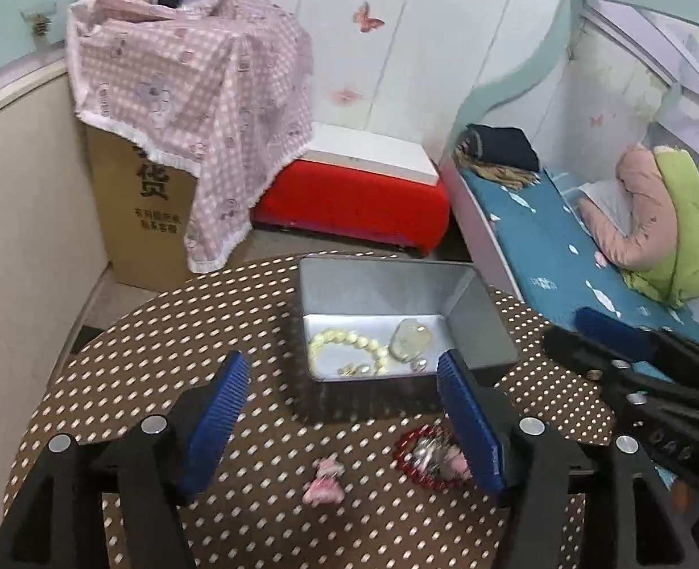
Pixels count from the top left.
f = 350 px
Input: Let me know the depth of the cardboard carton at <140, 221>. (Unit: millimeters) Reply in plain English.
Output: Judging by eye, the cardboard carton at <140, 221> is 903 millimetres from the camera.
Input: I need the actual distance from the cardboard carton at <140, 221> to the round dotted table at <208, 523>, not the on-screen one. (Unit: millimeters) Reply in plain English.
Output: In the real scene, the cardboard carton at <140, 221> and the round dotted table at <208, 523> are separated by 972 millimetres, point to point.
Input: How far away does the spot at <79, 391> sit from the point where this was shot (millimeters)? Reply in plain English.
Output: The distance between the camera and the spot at <79, 391> comes out to 189 millimetres.
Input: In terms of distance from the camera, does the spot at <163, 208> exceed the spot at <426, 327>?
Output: Yep.
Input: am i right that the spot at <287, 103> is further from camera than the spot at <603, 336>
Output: Yep.
